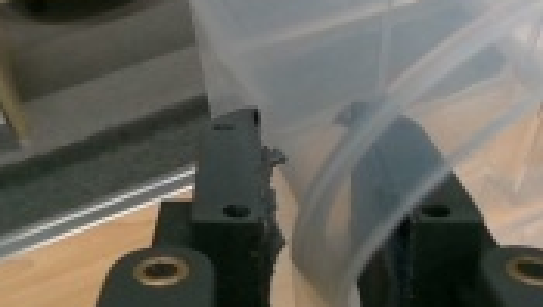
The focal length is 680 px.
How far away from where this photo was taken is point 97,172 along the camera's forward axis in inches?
54.64

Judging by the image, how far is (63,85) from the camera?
161.0 centimetres

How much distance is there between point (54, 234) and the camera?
127.6cm

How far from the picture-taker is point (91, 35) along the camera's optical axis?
69.21 inches

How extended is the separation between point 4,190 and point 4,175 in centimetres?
5.0

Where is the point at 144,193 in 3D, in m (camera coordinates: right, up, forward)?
(-0.253, -0.079, 1.327)

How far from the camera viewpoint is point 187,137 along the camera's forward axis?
4.698ft

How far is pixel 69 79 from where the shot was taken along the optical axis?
1620 mm

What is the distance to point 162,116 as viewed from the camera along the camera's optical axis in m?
1.497

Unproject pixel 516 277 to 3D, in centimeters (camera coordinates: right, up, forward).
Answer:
(2.6, -1.3, 7.4)

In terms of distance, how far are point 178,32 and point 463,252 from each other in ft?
5.548

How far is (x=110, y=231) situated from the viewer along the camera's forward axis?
17.58 inches

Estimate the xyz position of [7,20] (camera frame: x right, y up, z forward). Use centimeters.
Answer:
(-75.5, 38.1, 187.1)

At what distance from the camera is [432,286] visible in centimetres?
8.3
